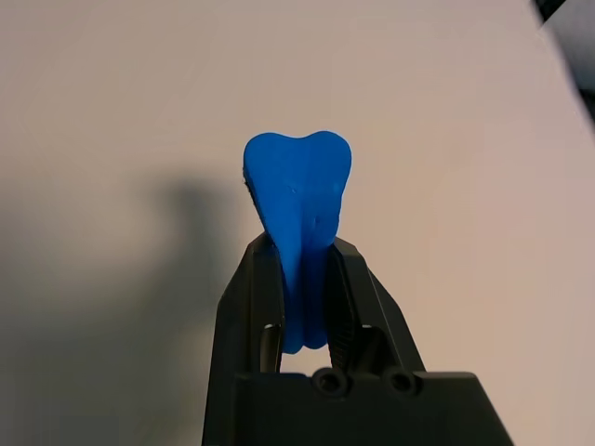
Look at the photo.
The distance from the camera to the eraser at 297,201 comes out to 121 millimetres.
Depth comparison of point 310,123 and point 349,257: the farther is point 310,123.
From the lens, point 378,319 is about 94 millimetres away.
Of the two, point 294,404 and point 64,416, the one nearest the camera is point 294,404.
